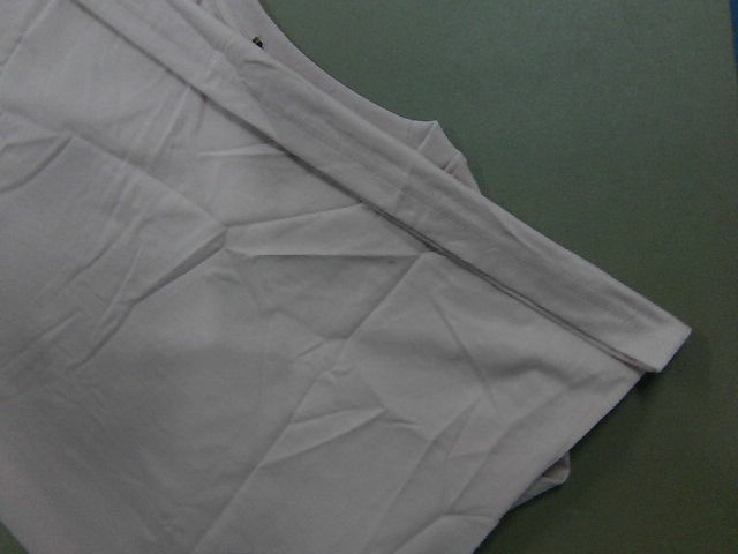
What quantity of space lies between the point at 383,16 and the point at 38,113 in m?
0.219

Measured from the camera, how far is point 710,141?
237 millimetres

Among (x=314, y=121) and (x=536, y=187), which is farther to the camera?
(x=314, y=121)

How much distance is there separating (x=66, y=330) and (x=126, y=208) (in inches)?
3.30

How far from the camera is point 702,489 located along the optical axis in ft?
0.779

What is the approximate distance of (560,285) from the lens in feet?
0.828

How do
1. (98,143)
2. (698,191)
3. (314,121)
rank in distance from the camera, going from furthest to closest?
1. (98,143)
2. (314,121)
3. (698,191)

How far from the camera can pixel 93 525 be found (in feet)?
1.035

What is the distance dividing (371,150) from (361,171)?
1.2 cm

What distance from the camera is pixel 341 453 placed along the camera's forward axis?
0.278 metres

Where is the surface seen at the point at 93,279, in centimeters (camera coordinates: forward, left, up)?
(31.6, 16.4, -0.3)

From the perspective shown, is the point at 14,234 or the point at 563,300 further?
the point at 14,234

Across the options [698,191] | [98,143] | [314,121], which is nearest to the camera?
[698,191]

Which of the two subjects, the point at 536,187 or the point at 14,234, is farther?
the point at 14,234

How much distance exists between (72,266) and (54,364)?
0.061 metres

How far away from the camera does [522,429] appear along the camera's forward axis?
0.842 ft

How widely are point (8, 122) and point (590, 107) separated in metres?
0.339

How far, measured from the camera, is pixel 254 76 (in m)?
0.289

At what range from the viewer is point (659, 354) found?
241mm

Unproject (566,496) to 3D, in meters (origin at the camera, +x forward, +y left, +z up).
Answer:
(0.252, -0.093, -0.105)

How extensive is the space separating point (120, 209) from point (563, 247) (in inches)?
9.66

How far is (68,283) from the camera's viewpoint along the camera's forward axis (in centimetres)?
32.0

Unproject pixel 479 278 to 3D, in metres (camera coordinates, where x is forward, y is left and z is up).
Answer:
(0.262, -0.053, -0.002)
